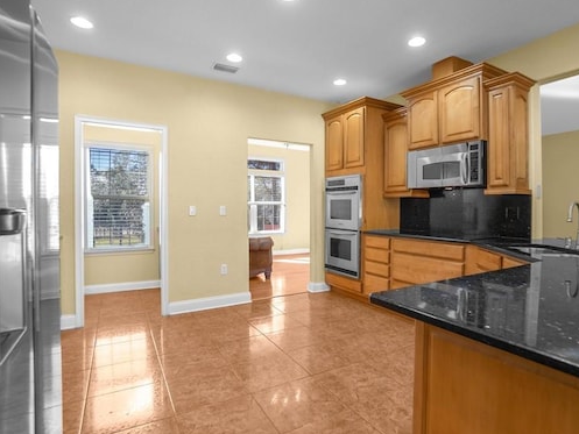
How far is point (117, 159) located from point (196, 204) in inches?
73.3

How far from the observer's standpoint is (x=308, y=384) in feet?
7.46

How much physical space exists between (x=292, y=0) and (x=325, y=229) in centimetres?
296

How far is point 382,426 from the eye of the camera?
1813 millimetres

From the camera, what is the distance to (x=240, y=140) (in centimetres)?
425

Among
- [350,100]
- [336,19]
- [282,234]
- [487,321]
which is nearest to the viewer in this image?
[487,321]

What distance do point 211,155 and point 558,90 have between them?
4455 mm

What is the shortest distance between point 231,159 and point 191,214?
81 centimetres

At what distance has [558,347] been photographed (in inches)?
24.8

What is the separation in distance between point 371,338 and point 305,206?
19.4 ft

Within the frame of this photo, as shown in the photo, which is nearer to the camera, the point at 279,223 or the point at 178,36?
the point at 178,36

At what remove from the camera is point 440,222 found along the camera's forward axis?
384 cm

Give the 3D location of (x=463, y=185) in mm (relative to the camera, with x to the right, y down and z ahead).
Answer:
(1684, -306, 3095)

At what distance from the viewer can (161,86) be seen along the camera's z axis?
3841mm

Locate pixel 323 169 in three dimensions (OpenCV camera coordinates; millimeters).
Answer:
(503, -694, 4810)

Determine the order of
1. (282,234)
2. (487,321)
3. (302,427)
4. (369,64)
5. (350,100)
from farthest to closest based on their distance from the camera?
(282,234) > (350,100) > (369,64) > (302,427) > (487,321)

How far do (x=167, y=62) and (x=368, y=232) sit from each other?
2901 mm

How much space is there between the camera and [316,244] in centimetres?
481

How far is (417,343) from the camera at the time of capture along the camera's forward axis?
1019mm

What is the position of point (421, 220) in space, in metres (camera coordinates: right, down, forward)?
(1.67, 0.04, 4.09)

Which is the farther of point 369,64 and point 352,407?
point 369,64

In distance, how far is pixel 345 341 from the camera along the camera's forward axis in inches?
117

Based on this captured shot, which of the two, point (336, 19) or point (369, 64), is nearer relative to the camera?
point (336, 19)
